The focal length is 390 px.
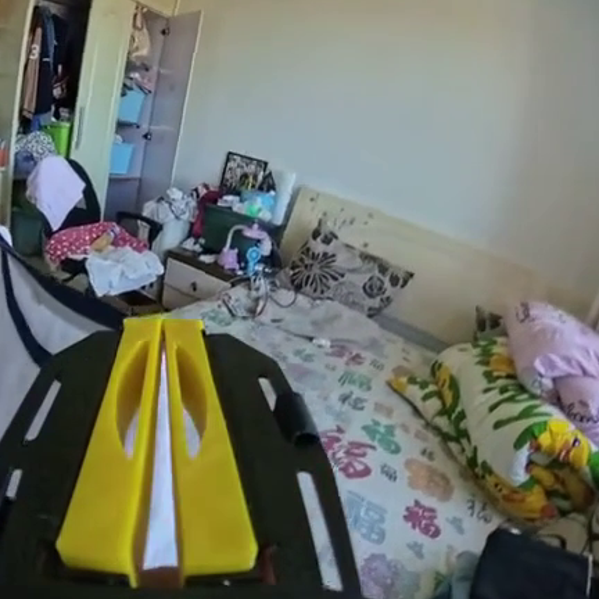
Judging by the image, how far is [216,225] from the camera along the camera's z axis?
2.329m

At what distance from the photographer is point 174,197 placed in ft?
7.527

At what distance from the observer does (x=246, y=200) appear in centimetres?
232.0

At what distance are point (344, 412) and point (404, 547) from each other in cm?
53.0

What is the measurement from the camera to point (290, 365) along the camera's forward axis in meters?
1.510

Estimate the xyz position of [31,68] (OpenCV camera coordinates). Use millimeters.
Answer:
(-1441, -1431, 1706)

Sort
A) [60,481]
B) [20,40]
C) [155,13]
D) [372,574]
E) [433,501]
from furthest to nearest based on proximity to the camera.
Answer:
[155,13] → [20,40] → [433,501] → [372,574] → [60,481]

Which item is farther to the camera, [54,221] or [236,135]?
[236,135]

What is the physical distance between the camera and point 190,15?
241.5 cm

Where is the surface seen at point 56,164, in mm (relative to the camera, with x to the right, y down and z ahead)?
(-1167, -719, 1636)

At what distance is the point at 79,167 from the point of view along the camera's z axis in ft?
5.924

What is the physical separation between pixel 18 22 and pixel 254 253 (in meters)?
1.973

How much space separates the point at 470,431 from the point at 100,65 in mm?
2779

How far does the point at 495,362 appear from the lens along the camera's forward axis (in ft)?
4.824

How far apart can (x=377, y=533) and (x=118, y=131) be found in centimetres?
308.6

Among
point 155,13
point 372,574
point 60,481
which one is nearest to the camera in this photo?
point 60,481

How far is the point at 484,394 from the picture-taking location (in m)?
1.303

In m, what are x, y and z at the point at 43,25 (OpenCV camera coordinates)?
(-1.360, -1.720, 1.683)

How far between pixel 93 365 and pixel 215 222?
2.341 m

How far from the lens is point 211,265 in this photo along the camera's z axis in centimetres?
225.2

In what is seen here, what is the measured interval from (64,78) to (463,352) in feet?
9.150

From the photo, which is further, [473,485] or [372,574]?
[473,485]
